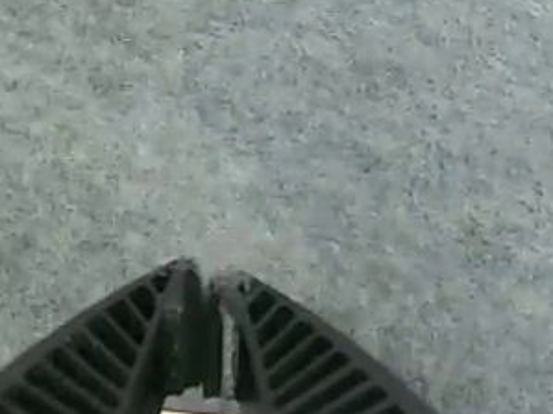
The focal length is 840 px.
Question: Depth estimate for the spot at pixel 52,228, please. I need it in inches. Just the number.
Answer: 9.1

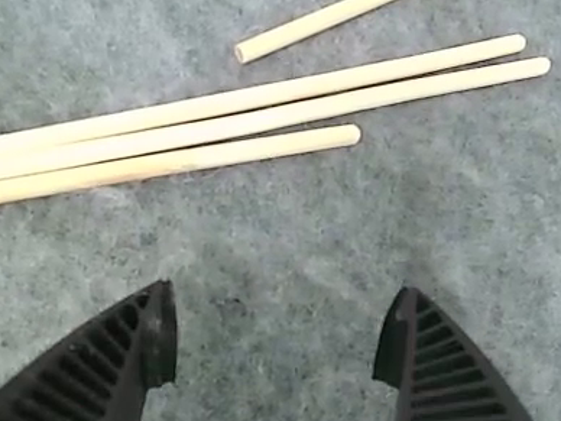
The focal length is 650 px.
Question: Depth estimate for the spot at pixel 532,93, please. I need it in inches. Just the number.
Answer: 7.8

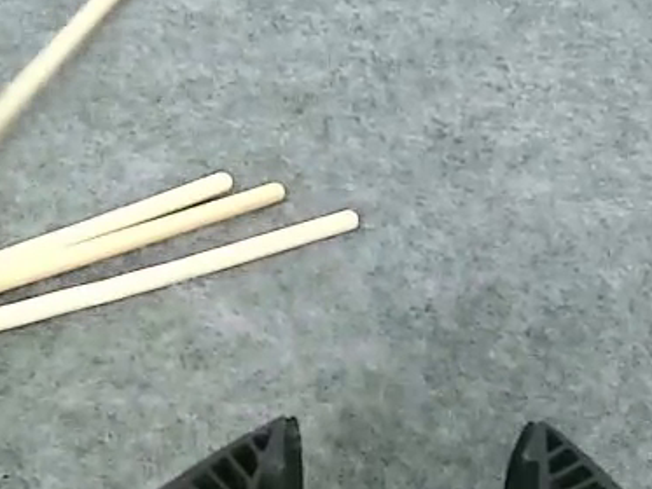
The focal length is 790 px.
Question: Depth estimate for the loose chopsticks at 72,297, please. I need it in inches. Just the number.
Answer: 7.0

